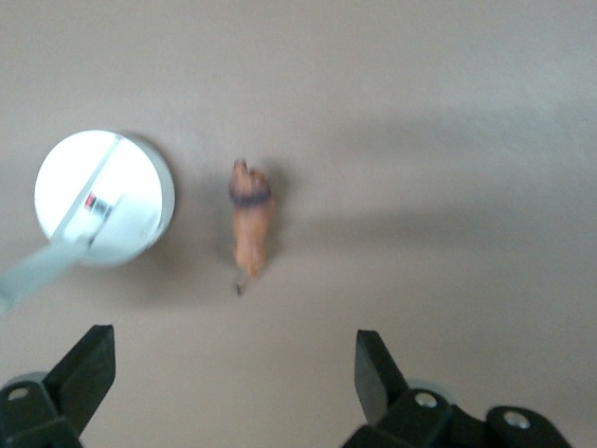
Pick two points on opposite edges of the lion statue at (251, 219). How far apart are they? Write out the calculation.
Actual span: about 3.3 cm
Opposite edges: (232, 221), (272, 218)
Span in the image = sqrt((272 - 232)^2 + (221 - 218)^2) = 40 px
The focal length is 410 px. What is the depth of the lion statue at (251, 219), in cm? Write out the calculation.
Distance from the camera = focal length * actual span / span in the image = 410 * 3.3 / 40 = 33.8 cm
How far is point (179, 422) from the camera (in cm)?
42.0
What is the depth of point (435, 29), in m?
0.348
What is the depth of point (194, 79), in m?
0.372
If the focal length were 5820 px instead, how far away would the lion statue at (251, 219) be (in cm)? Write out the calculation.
Distance from the camera = focal length * actual span / span in the image = 5820 * 3.3 / 40 = 480.1 cm
